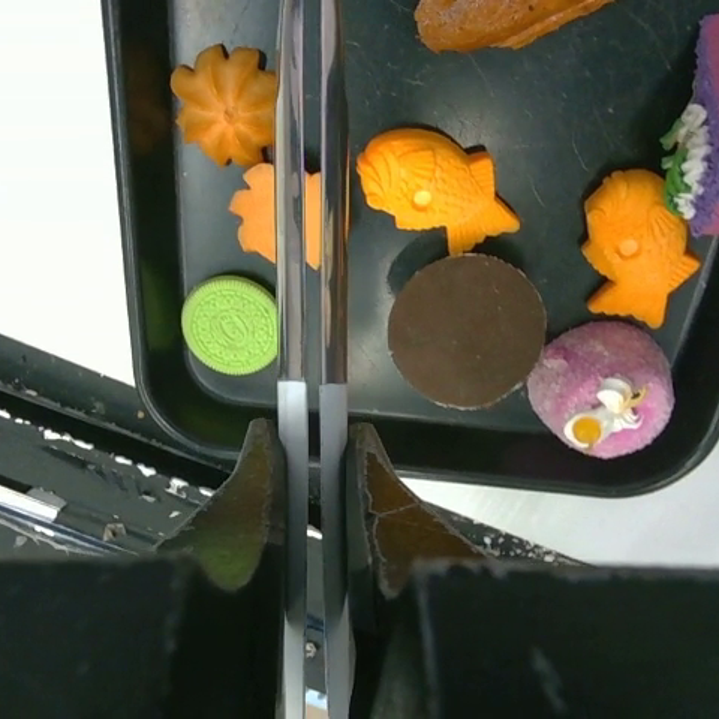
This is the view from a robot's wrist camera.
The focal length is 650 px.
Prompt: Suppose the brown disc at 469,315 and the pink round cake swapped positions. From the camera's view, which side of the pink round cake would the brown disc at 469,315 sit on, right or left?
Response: Right

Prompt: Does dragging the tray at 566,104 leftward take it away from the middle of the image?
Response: No

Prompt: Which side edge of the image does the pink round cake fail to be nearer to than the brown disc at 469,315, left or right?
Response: Left

